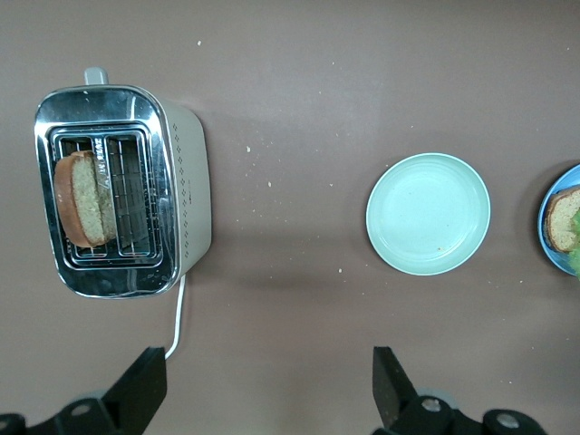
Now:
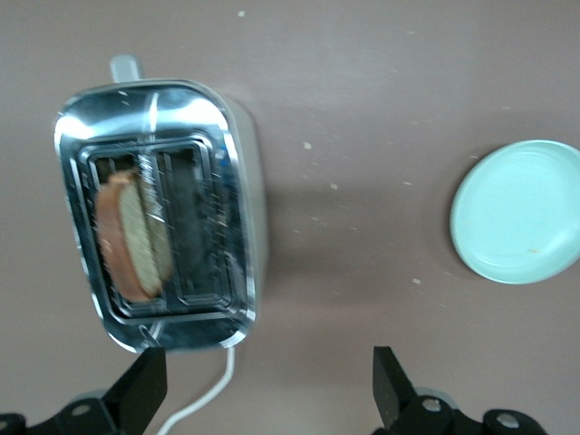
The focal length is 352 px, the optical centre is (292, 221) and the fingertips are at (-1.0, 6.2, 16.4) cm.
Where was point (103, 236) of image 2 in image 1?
[58, 192]
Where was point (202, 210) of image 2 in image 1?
[143, 186]
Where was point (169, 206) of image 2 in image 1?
[117, 180]
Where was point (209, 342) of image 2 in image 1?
[140, 289]
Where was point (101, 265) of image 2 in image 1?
[58, 219]
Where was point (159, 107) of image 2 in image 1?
[111, 104]
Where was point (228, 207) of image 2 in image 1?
[159, 181]
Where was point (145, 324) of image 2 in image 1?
[90, 271]
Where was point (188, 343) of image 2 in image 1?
[123, 288]
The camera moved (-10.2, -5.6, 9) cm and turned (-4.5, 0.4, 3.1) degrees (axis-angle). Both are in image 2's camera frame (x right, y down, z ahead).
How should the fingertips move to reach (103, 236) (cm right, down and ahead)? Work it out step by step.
Same point in image 1: (58, 192)
Lens distortion: small
Corrected for the turn = (58, 192) rotated by (4.5, -0.4, -3.1) degrees = (50, 177)
Disparity in y = 177 - 236 = -59 px
Pixels from centre = 177 - 221 = -44 px
Depth = (focal length * move down - pixels from centre * move ahead) / disparity = (352 * (-5.6) - (-44) * 9) / (-59) = (-1971.2 - (-396)) / (-59) = -1575.2 / (-59) = 26.7 cm
Right of the camera = (x - centre x) * depth / focal length = (103 - 292) * 26.7 / 352 = -14.3 cm
Down from the camera = (y - centre y) * depth / focal length = (236 - 221) * 26.7 / 352 = 1.1 cm
From the fingertips = (right, down, depth) - fingertips = (-14.3, 1.1, 26.7) - (-1.0, 6.2, 16.4) = (-13.3, -5.1, 10.3) cm
If I closed now, would that point be between the fingertips? no
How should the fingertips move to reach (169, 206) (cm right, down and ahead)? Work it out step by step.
Same point in image 1: (117, 180)
Lens distortion: small
Corrected for the turn = (117, 180) rotated by (4.5, -0.4, -3.1) degrees = (109, 161)
Disparity in x = 109 - 169 = -60 px
Pixels from centre = 109 - 292 = -183 px
Depth = (focal length * move right - pixels from centre * move ahead) / disparity = (352 * (-10.2) - (-183) * 9) / (-60) = (-3590.4 - (-1647)) / (-60) = -1943.4 / (-60) = 32.4 cm
Right of the camera = (x - centre x) * depth / focal length = (169 - 292) * 32.4 / 352 = -11.3 cm
Down from the camera = (y - centre y) * depth / focal length = (206 - 221) * 32.4 / 352 = -1.4 cm
From the fingertips = (right, down, depth) - fingertips = (-11.3, -1.4, 32.4) - (-1.0, 6.2, 16.4) = (-10.3, -7.6, 16.0) cm
If I closed now, would that point be between the fingertips? no
